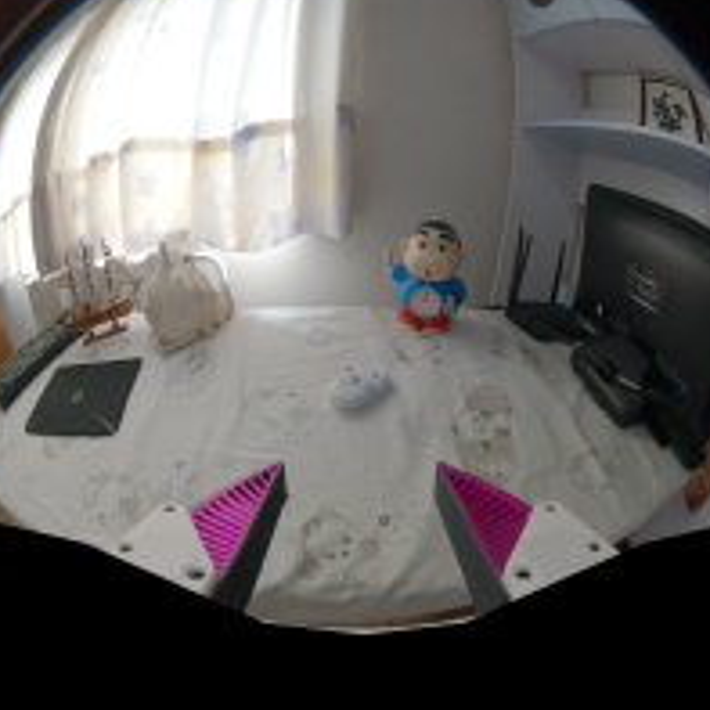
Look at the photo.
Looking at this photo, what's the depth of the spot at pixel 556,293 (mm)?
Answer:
740 mm.
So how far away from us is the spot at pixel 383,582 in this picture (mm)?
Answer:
236 mm.
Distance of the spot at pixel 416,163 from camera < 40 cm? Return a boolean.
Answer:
False
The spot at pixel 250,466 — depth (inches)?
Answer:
13 in.
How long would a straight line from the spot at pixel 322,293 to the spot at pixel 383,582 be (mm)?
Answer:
829 mm.
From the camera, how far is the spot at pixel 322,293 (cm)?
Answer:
95 cm.
